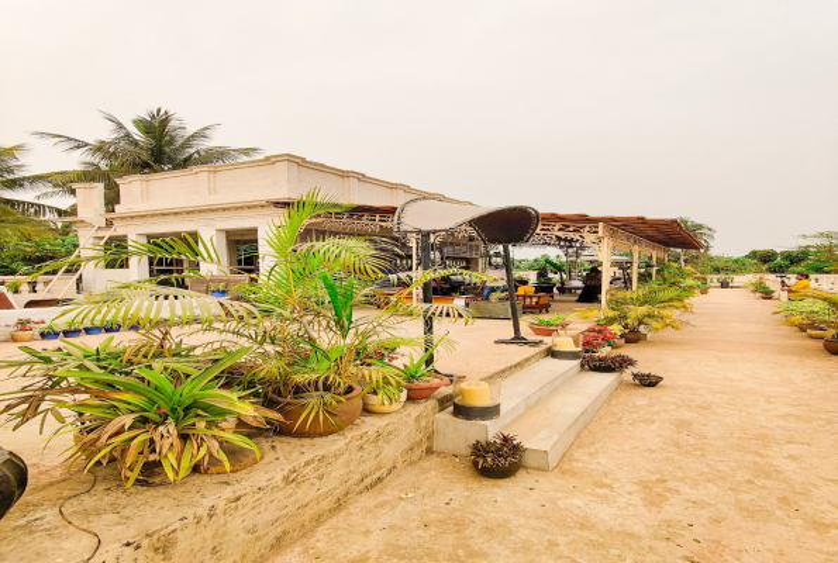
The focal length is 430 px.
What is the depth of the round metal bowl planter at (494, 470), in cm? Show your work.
Edges: (473, 465), (521, 465)
Physical size ≈ 35.8 cm
Apparent size = 521 − 473 = 48 px
Depth = focal length × physical size / apparent size = 430 × 35.8 / 48 = 320.7 cm
